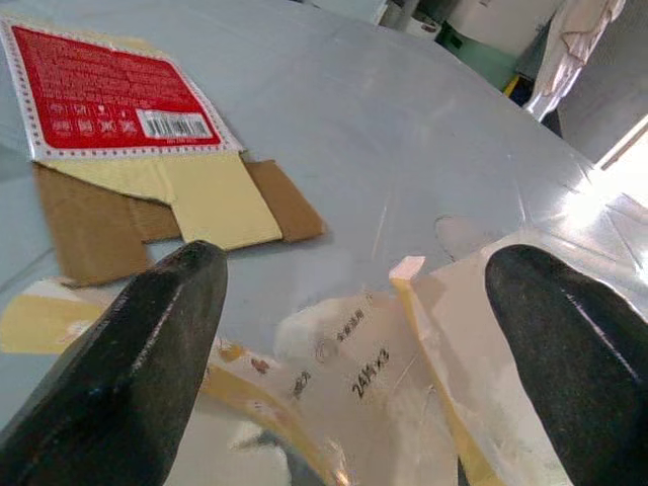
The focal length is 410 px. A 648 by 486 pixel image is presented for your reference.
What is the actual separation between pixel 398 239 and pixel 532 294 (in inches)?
5.62

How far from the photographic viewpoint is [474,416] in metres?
0.150

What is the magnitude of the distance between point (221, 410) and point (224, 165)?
4.59 inches

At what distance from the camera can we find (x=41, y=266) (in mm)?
130

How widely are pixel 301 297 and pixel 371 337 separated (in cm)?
3.2

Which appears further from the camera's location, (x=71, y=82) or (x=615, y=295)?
(x=71, y=82)

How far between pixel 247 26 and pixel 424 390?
13.75 inches

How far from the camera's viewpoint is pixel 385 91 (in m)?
0.400

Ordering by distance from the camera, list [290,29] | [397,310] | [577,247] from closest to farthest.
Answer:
[397,310]
[577,247]
[290,29]

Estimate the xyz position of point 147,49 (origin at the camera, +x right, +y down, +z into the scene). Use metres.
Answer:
(-0.107, -0.114, 0.247)

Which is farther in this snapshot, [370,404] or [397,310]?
[397,310]

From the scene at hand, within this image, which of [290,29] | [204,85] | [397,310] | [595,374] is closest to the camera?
[595,374]

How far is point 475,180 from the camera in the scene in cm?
33.3

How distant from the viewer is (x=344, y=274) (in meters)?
0.187

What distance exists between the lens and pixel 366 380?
0.144 metres

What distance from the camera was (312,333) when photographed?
0.482 ft

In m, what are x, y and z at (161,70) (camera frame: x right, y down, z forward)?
(-0.092, -0.095, 0.232)

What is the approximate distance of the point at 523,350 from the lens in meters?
0.088

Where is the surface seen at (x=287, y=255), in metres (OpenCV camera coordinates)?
(-0.016, 0.008, 0.182)

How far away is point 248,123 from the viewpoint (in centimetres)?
25.0

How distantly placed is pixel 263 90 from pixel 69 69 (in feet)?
0.423

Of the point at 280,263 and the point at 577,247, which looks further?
the point at 577,247
